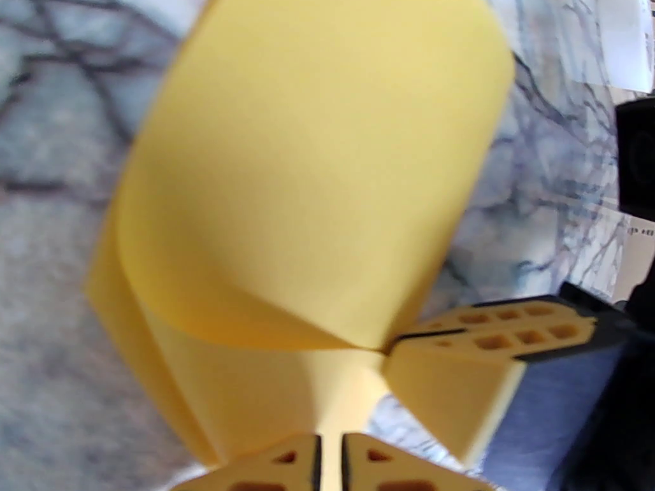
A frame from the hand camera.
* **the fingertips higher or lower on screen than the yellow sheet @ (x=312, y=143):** lower
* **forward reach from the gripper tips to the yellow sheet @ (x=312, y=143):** 2.3 centimeters
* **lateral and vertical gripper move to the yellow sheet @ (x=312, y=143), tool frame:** 0.2 centimeters to the right / 6.1 centimeters up
